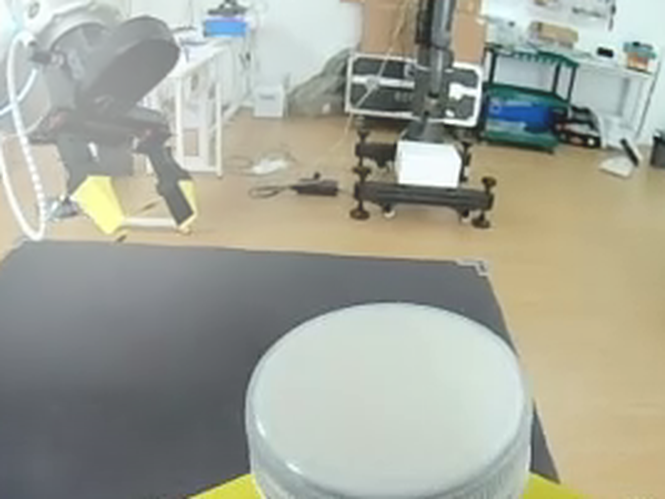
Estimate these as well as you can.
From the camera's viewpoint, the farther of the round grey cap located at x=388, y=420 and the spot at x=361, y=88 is the spot at x=361, y=88.
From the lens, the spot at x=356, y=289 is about 63 cm away.
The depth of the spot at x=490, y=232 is 249 cm.
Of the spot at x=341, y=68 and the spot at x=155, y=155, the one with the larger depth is the spot at x=341, y=68.
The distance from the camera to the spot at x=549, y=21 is 386 cm.
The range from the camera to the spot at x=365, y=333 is 8 cm.
